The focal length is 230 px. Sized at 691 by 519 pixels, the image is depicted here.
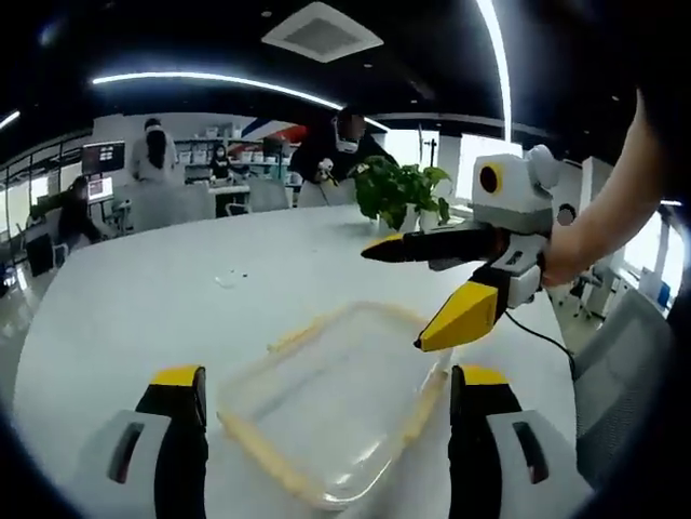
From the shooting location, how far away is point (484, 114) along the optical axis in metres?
3.507

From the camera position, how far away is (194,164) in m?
3.940

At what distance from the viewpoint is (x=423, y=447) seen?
0.440ft

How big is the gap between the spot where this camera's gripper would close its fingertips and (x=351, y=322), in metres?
0.186

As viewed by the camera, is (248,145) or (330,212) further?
(248,145)

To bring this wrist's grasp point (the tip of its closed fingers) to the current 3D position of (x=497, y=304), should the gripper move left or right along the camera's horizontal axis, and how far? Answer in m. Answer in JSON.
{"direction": "right", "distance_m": 0.086}

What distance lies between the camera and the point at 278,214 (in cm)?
101.0

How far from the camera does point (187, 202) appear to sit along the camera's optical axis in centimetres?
112.8

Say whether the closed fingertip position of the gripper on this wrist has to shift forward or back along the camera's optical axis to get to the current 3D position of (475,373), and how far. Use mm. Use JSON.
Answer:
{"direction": "back", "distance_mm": 39}

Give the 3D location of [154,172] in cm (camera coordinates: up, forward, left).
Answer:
(79.9, 144.5, 164.6)

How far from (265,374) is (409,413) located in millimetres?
147

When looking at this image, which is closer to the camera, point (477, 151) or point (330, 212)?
point (330, 212)

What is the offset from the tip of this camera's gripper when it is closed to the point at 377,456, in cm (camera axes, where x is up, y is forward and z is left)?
(-10.3, 0.5, -3.3)

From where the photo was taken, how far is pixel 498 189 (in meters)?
0.150

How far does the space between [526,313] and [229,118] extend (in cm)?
592.6

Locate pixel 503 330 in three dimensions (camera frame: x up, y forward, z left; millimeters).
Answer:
(-115, 296, -277)

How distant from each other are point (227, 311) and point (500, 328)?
1.422ft

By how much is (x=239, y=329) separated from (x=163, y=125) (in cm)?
539.6

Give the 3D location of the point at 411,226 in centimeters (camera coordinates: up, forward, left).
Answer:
(12.5, 78.2, -26.3)

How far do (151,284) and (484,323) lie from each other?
0.482 metres

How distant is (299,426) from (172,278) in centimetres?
36.9

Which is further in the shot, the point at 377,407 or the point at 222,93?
the point at 222,93

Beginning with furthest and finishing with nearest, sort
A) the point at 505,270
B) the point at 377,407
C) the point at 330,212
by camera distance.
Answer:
the point at 330,212 → the point at 377,407 → the point at 505,270

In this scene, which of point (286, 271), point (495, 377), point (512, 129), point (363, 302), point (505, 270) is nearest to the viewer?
point (495, 377)

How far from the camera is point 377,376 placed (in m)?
0.217

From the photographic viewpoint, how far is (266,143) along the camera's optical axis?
155.19 inches

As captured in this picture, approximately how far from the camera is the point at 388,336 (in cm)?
28.2
